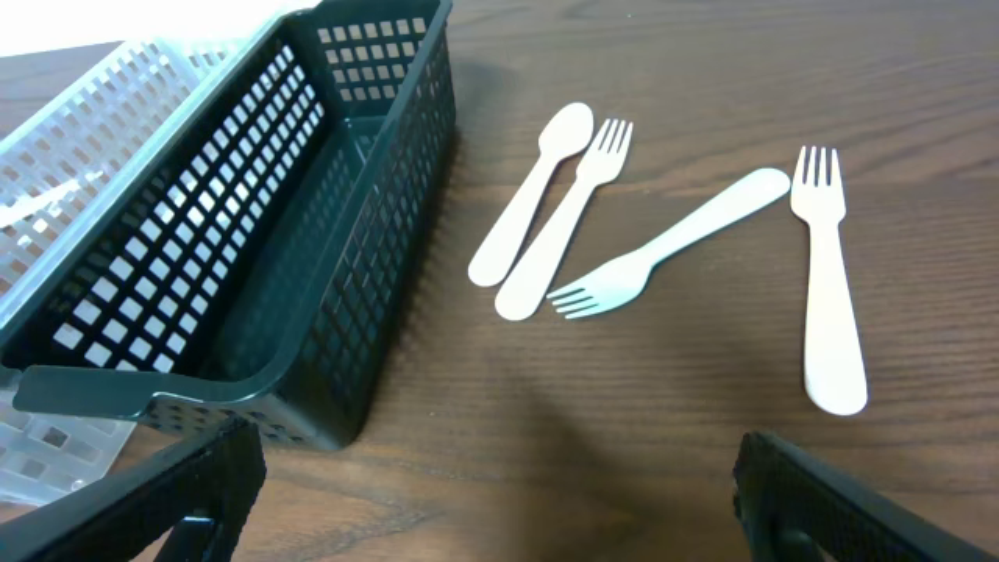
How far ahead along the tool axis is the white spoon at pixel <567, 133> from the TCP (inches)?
11.2 in
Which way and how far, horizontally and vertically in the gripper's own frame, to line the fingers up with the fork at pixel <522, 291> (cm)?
right: 1.3 cm / down: 4.7 cm
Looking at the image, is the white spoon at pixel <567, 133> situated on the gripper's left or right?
right
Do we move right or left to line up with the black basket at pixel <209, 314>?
left
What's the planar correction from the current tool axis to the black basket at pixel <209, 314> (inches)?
left: 6.4 in / down: 2.6 in
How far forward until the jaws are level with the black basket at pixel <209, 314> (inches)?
7.0 in
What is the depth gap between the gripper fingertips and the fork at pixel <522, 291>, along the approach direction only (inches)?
6.8 in
